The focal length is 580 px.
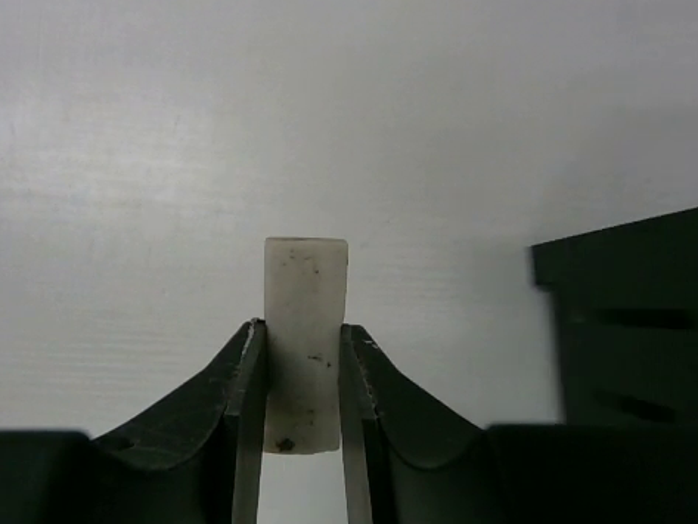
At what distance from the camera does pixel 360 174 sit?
0.921 ft

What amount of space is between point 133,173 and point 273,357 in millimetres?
169

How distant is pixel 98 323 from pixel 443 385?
165 millimetres

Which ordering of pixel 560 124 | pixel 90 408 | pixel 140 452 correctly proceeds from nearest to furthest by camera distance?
pixel 140 452 → pixel 90 408 → pixel 560 124

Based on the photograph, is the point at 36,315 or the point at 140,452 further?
the point at 36,315

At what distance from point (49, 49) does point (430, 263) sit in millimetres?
212

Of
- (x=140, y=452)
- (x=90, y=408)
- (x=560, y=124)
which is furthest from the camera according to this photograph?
(x=560, y=124)

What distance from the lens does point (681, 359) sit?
0.181 metres

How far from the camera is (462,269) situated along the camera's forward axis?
283 millimetres

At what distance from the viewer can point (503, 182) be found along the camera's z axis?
0.287m

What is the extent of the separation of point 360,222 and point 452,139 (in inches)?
2.38

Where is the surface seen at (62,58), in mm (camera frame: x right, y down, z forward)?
(-139, -99, 270)

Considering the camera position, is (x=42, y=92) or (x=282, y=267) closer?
(x=282, y=267)

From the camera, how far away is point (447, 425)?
0.083 metres

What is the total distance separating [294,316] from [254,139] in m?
0.159

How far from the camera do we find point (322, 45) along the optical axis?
0.283 m

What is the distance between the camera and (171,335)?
0.877 feet

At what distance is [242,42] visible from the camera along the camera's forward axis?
27.9 cm

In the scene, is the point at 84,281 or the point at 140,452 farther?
the point at 84,281

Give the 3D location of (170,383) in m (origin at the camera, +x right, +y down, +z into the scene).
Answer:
(-0.083, 0.056, 0.266)

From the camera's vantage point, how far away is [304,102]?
0.280 metres

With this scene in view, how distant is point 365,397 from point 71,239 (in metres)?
0.219

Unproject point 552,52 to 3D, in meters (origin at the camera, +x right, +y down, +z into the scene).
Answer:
(0.100, -0.104, 0.294)
